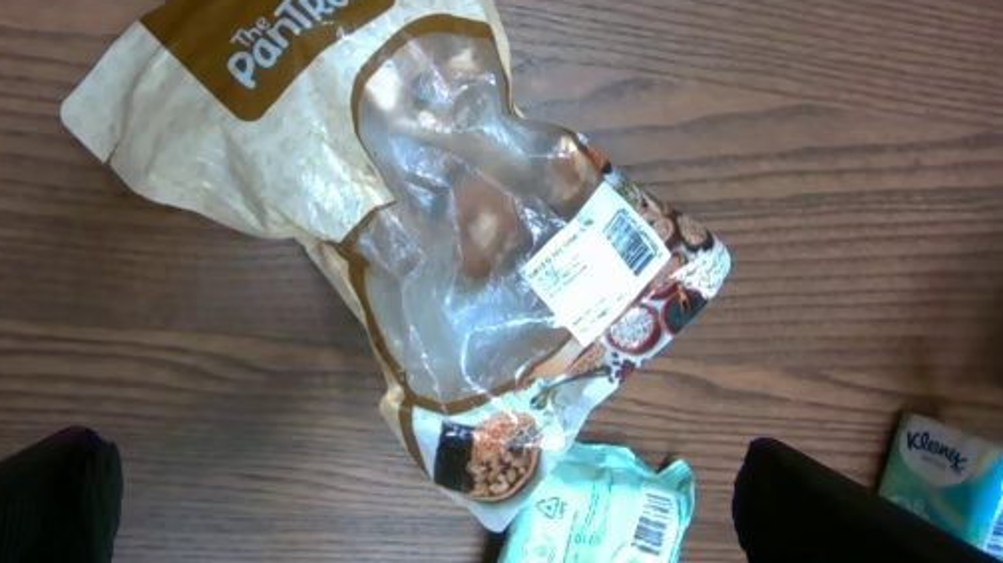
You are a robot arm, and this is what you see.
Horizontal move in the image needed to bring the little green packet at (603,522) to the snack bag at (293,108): left.
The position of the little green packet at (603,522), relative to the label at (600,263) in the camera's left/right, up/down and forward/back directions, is 0.9 centimeters to the right, 10.5 centimeters down and 2.5 centimeters forward.
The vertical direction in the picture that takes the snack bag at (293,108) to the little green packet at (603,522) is down.
